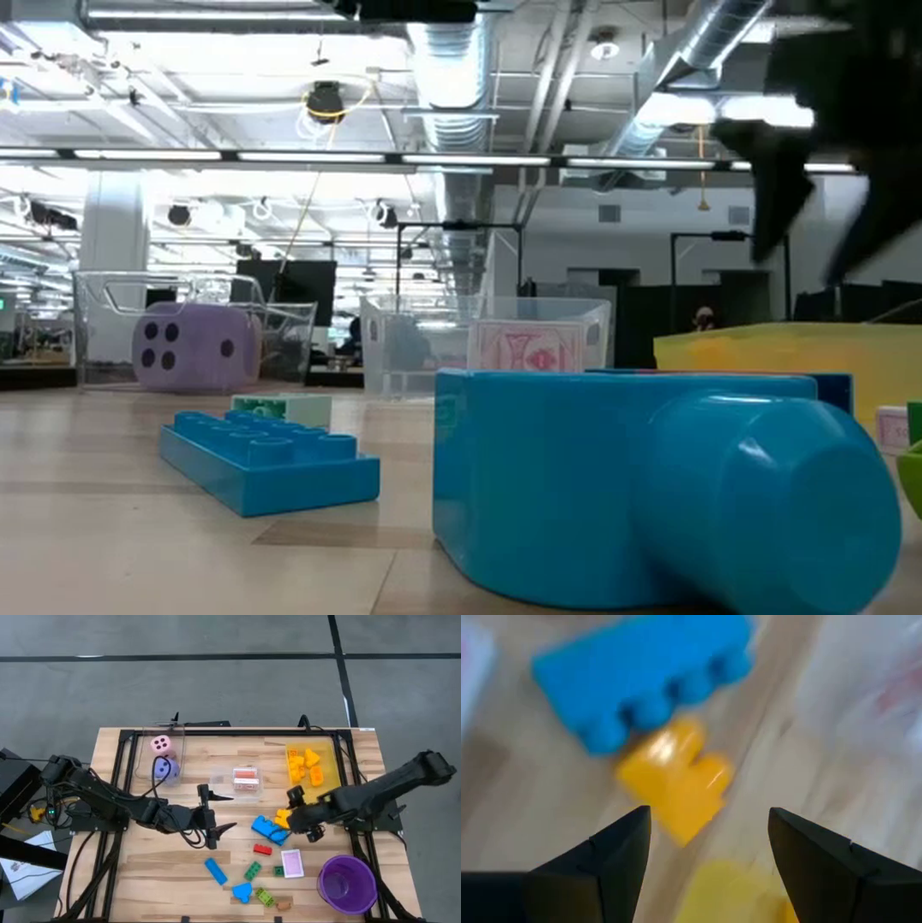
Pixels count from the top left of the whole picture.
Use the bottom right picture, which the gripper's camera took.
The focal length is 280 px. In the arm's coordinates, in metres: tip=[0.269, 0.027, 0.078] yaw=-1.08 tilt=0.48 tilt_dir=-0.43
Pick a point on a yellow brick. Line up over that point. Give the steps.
Yellow brick: pixel (677, 782)
Going straight down, the gripper lands at: (663, 795)
Error right in the image ≈ 0.009 m
Error up in the image ≈ 0.006 m
Image right, in the arm's axes = (cos(yaw), sin(yaw)) = (cos(-1.08), sin(-1.08)) = (0.471, -0.882)
Image up, in the arm's axes = (-sin(yaw), cos(yaw)) = (0.882, 0.471)
Move = error right × image right + error up × image up = 0.009 × (0.471, -0.882) + 0.006 × (0.882, 0.471) = (0.010, -0.005) m
Target = tip + move = (0.269, 0.027) + (0.010, -0.005) = (0.279, 0.022) m
Length of the move = √(0.010² + (-0.005)²) = 0.011 m
Lined up already (within 0.02 m)? 0.011 < 0.02, so yes
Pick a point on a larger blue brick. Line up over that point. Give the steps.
Larger blue brick: pixel (640, 668)
Going straight down, the gripper lands at: (663, 795)
Error right in the image ≈ -0.013 m
Error up in the image ≈ 0.071 m
Image right, in the arm's axes = (cos(yaw), sin(yaw)) = (cos(-1.08), sin(-1.08)) = (0.471, -0.882)
Image up, in the arm's axes = (-sin(yaw), cos(yaw)) = (0.882, 0.471)
Move = error right × image right + error up × image up = -0.013 × (0.471, -0.882) + 0.071 × (0.882, 0.471) = (0.056, 0.045) m
Target = tip + move = (0.269, 0.027) + (0.056, 0.045) = (0.325, 0.072) m
Length of the move = √(0.056² + 0.045²) = 0.072 m
Lined up already (within 0.02 m)? 0.072 ≥ 0.02, so no
